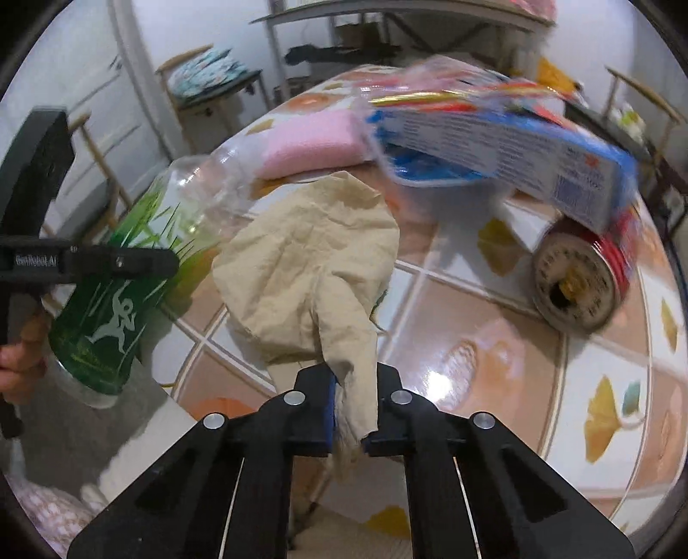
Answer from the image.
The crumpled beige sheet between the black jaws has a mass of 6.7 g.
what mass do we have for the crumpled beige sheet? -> Its mass is 6.7 g.
Quick one: depth of the crumpled beige paper napkin @ 310,257? Measure in meters. Reply in plain English. -> It's about 0.148 m away.
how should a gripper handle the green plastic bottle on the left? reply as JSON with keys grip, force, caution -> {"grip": "around the body", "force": "light to moderate", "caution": "thin plastic may dent or slip if squeezed hard"}
Distance from camera to the spot at pixel 176,101: does it exceed 2 m? -> No.
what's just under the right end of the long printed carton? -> a red drink can
When you look at this photo, can you tell me which of the two, the spot at pixel 498,152 or the spot at pixel 328,133, is positioned farther away from the camera that took it? Reply in plain English. -> The spot at pixel 328,133 is more distant.
I need to know which of the spot at pixel 419,391 and the spot at pixel 394,429 is farther from the camera. Reply in plain English. -> The spot at pixel 419,391 lies farther out.
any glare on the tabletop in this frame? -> Yes, there's a bright reflection on the glossy tile-patterned surface.
